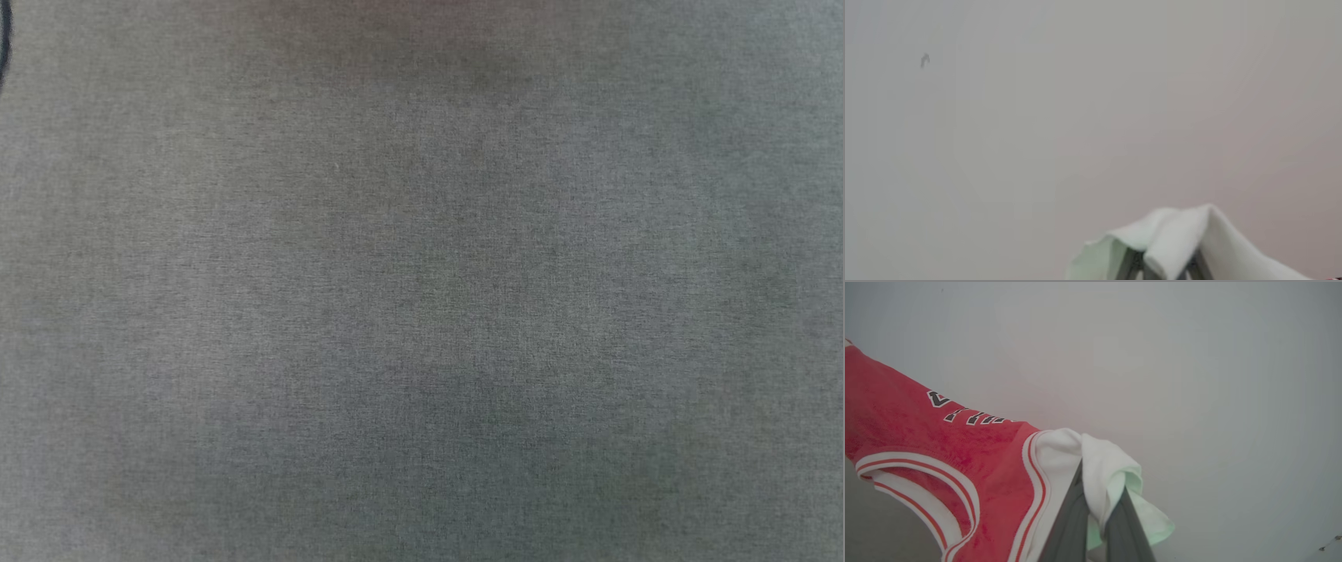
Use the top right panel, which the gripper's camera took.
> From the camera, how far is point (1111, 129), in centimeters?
Estimated at 29.7 cm.
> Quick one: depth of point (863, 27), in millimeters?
That's 280 mm.
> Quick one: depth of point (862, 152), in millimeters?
Around 302 mm.
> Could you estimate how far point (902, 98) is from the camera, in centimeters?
About 29.3 cm.
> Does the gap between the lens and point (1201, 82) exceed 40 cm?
No.
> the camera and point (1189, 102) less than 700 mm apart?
Yes.
